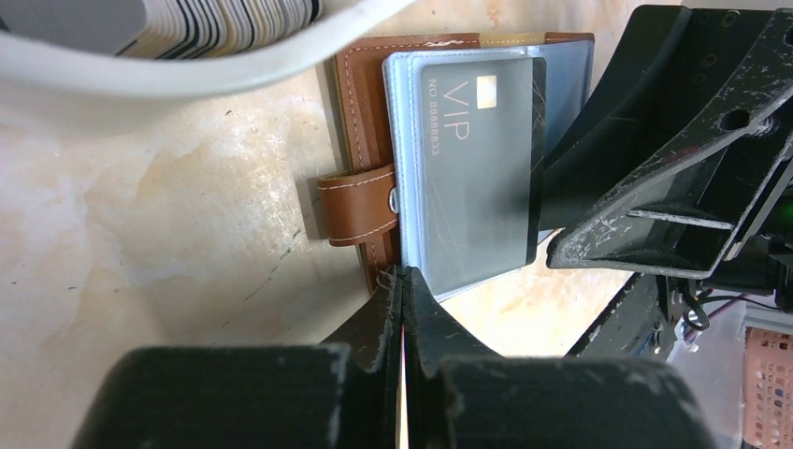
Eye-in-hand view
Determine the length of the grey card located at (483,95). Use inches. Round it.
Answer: 3 in.
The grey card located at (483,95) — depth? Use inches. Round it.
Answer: 6 in.
